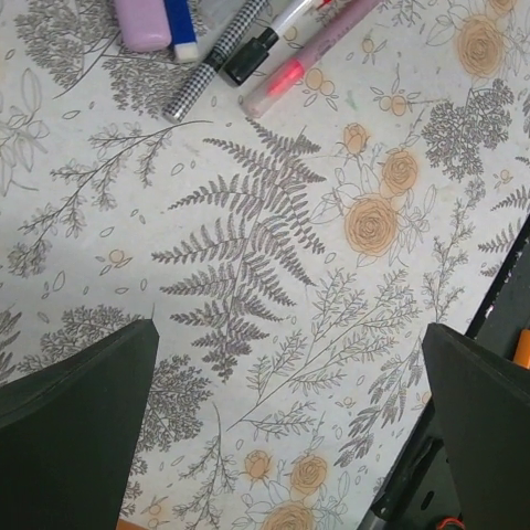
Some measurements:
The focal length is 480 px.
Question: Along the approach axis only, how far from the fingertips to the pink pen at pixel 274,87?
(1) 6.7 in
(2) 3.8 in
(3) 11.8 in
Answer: 1

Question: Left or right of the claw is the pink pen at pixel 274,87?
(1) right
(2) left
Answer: 2

